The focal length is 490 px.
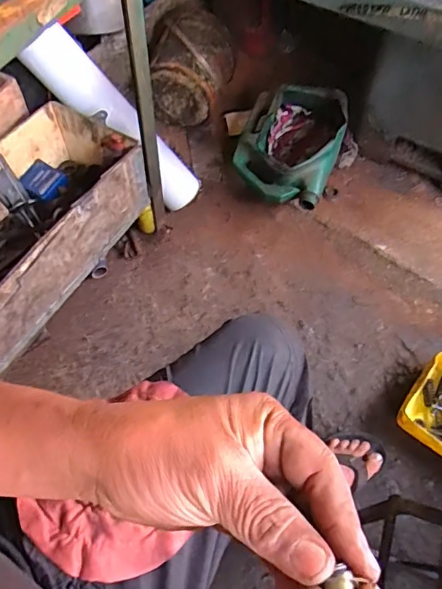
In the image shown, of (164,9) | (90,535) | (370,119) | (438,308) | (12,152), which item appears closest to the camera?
(90,535)

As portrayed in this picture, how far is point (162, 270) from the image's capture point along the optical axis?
3.629ft

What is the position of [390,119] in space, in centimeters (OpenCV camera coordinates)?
(38.3, -39.4, 110.0)

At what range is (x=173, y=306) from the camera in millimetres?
1055

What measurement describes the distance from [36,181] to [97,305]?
0.279 metres

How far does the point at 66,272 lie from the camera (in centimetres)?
84.2

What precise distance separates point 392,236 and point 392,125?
0.252m

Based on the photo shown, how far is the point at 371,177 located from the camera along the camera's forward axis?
3.896ft

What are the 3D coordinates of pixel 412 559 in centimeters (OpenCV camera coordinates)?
(31.8, 44.0, 78.2)

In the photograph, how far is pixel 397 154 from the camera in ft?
3.802

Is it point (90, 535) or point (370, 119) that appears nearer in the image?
point (90, 535)

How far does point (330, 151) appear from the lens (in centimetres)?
105.6

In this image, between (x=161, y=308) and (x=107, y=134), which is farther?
(x=161, y=308)

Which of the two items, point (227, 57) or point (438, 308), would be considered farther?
point (227, 57)

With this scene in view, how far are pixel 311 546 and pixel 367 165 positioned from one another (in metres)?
1.148

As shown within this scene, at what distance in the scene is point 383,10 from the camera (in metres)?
0.574

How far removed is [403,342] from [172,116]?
0.776m

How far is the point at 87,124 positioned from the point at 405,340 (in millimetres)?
764

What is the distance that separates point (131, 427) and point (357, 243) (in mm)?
975

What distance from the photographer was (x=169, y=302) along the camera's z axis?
3.478ft

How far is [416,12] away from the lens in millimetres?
556

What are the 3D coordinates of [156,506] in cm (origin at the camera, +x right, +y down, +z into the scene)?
(-2.7, 9.0, 20.4)

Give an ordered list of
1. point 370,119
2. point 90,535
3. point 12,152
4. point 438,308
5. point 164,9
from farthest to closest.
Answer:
point 164,9 > point 370,119 > point 438,308 > point 12,152 > point 90,535
